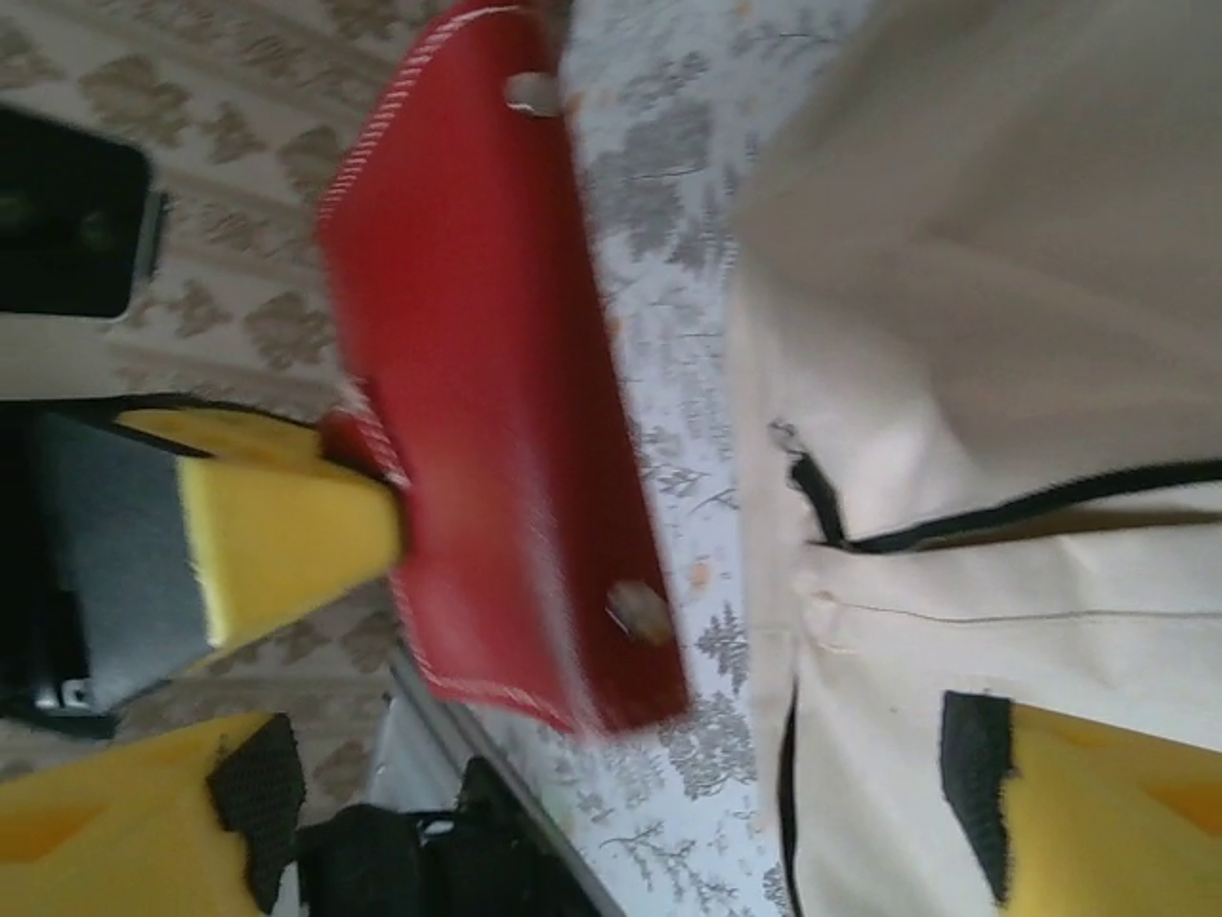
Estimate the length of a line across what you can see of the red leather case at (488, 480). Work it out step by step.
Actual size ≈ 10.1 cm
Edge pixels: (401, 66), (539, 717)
Size in pixels = sqrt((539 - 401)^2 + (717 - 66)^2) = 665 px
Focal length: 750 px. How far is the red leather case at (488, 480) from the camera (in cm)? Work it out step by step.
Depth = focal length * actual size / size in pixels = 750 * 10.1 / 665 = 11.4 cm
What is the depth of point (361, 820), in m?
0.431
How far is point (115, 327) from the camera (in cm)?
57.0
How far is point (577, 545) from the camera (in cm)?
9.6
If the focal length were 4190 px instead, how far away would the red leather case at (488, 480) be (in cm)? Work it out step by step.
Depth = focal length * actual size / size in pixels = 4190 * 10.1 / 665 = 63.6 cm
